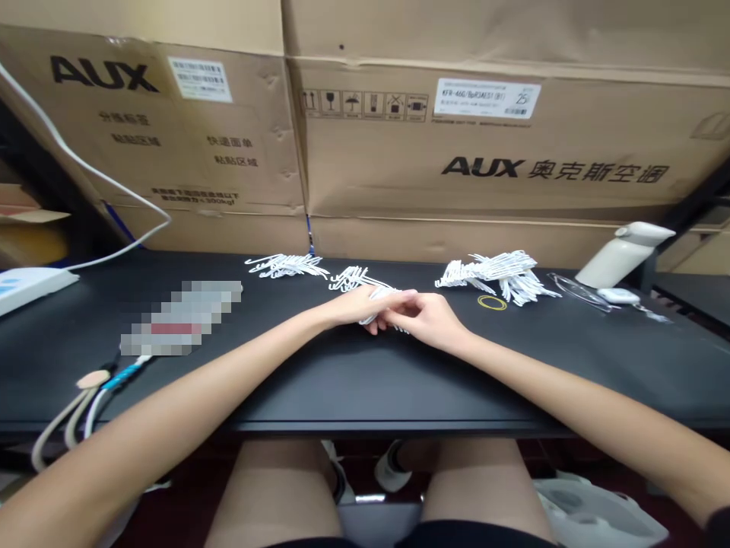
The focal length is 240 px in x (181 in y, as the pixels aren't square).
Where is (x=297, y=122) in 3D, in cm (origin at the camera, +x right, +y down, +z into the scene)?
(-10.1, -30.3, 37.2)

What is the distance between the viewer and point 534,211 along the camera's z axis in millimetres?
437

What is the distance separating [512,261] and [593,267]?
219 mm

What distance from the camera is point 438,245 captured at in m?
0.54

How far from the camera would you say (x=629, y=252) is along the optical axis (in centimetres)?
41.7

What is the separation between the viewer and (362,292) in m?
0.32

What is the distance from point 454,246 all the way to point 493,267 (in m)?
0.14

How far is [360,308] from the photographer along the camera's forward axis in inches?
11.11

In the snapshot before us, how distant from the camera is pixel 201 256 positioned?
0.56 meters

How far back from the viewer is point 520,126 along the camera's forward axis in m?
0.34

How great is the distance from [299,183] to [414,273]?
36.4cm

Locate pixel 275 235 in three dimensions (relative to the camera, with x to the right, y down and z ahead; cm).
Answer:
(-18.6, -10.6, 51.5)

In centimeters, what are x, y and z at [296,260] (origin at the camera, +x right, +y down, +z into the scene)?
(-13.3, -3.5, 48.2)

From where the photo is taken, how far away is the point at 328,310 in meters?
0.28

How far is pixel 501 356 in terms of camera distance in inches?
9.46
